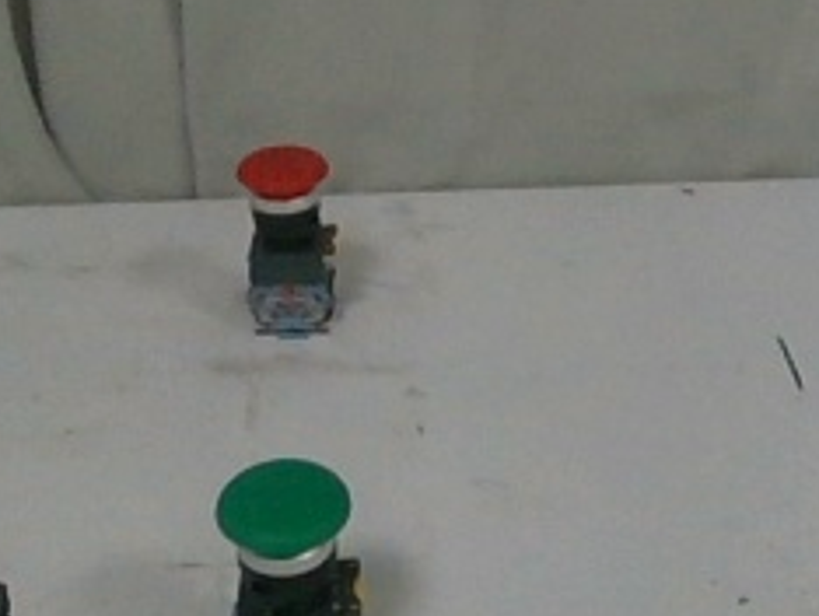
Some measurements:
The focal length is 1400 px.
Should the cap located at (288, 505) go down or up in the frame in order to reach the red-capped button?
Up.
Quick one: the cap located at (288, 505) narrower than 8 cm?
Yes.
which way must the red-capped button travel sideways to end up centred in the photo?
Right.
